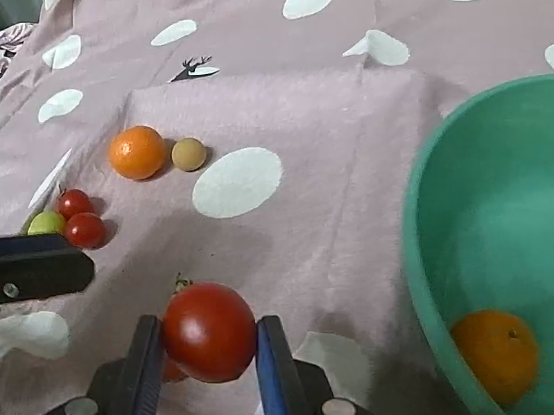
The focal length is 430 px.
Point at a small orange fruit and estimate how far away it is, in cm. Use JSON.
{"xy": [497, 346], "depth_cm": 12.9}
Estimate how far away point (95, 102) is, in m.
0.499
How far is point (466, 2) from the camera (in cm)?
36.6
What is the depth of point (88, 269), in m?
0.172
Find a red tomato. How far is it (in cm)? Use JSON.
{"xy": [209, 333], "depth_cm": 10.9}
